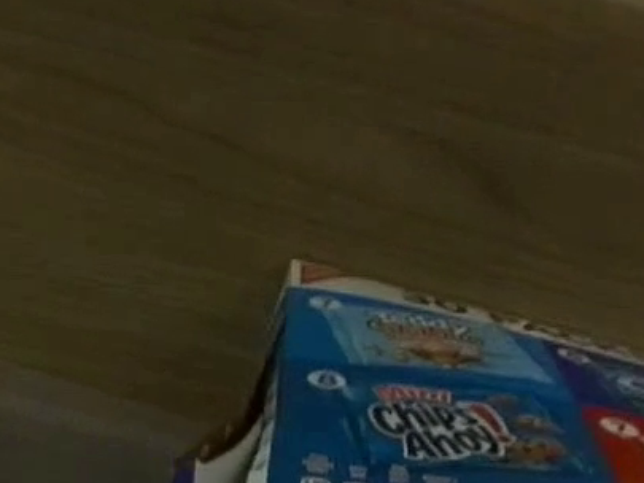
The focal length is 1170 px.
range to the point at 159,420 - 625 millimetres
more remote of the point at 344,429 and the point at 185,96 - the point at 185,96
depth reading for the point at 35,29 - 563 millimetres
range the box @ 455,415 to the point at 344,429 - 50 millimetres
